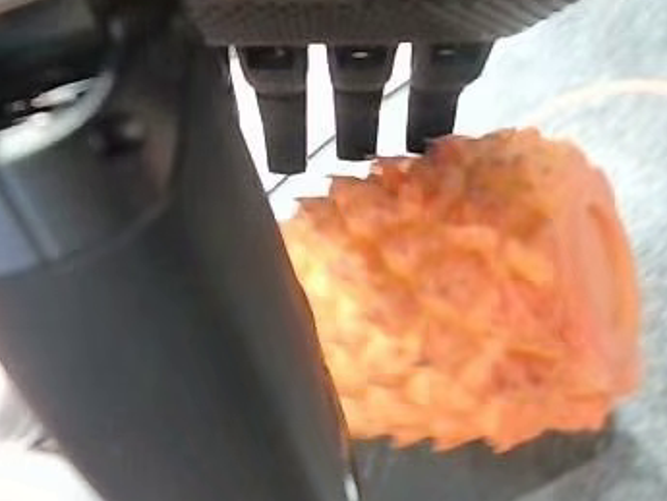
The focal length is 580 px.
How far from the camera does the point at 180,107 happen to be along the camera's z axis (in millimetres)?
53

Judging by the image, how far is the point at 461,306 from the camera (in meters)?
0.124

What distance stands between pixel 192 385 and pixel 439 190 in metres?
0.082

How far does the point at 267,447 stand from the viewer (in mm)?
72

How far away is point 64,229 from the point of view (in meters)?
0.048

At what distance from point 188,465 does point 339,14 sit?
5.5 cm

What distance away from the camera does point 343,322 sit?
12.9cm

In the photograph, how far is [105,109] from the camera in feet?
0.154

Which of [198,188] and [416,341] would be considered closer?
[198,188]

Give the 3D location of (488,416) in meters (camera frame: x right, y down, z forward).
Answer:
(0.032, 0.034, 0.128)

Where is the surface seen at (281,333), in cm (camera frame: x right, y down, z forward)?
(-0.6, 1.0, 6.9)

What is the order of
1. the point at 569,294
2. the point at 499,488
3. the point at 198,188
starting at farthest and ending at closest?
the point at 499,488, the point at 569,294, the point at 198,188

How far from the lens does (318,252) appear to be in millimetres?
132

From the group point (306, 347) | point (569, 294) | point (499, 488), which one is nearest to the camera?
point (306, 347)

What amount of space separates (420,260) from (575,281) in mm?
32

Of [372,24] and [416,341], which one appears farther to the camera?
[416,341]

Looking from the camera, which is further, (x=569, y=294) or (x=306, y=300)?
(x=569, y=294)

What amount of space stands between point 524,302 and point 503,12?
0.070m

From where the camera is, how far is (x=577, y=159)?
0.135 meters

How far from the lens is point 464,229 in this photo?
0.125m

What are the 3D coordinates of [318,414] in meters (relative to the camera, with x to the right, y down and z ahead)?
(-0.002, 0.022, 0.079)
